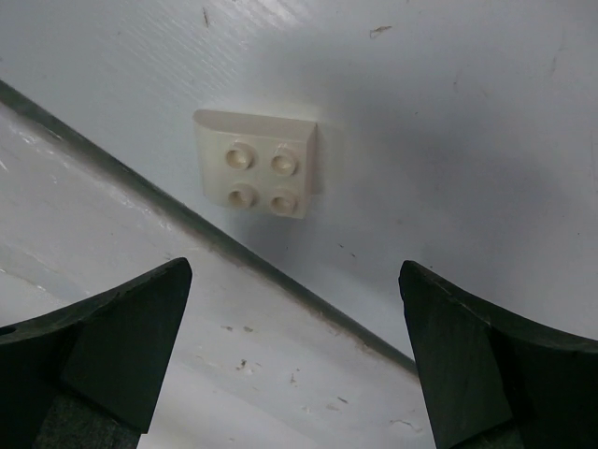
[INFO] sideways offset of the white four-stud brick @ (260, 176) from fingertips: left 13 mm
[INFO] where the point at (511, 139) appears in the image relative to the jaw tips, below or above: above
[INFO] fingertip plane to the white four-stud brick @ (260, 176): 23 mm
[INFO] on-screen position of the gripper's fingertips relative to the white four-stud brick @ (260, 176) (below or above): below
